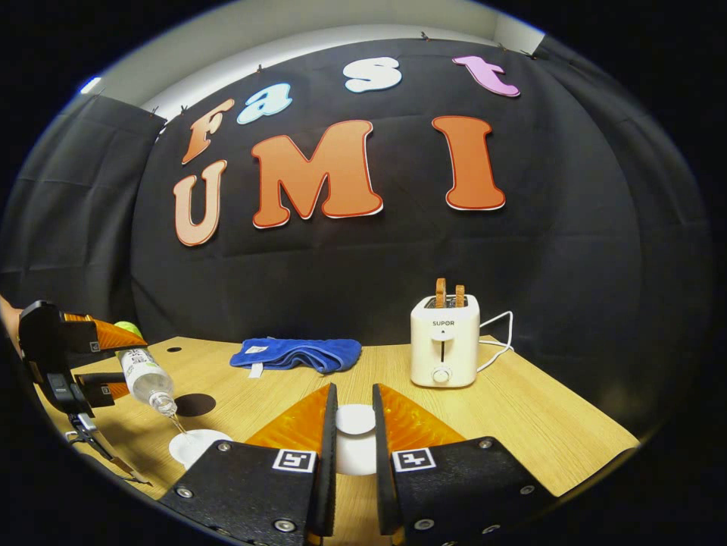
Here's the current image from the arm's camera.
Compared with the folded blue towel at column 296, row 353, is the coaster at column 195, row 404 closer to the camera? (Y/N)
Y
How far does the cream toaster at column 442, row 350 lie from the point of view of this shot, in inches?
about 13.7 inches
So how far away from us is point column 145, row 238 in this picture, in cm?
about 70.2 centimetres
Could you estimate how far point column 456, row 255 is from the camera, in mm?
about 518 millimetres
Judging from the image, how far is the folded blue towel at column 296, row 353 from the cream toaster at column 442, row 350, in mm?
about 332 millimetres
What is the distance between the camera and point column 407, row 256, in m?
about 0.547 metres
